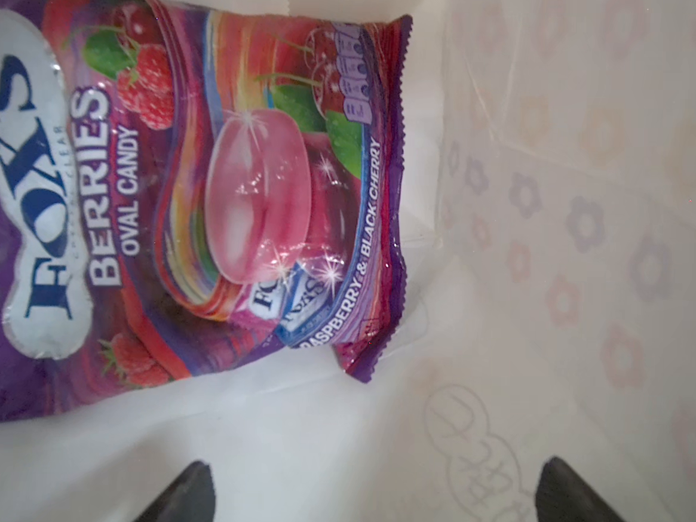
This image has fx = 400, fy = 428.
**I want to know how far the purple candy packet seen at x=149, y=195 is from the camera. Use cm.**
I'd say 12 cm.

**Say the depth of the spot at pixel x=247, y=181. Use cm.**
Looks like 12 cm.

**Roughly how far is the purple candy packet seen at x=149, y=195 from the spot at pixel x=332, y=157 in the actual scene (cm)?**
That's roughly 5 cm.

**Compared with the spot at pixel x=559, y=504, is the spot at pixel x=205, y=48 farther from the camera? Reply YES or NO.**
YES

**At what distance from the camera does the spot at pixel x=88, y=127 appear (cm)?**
Looks like 11 cm.

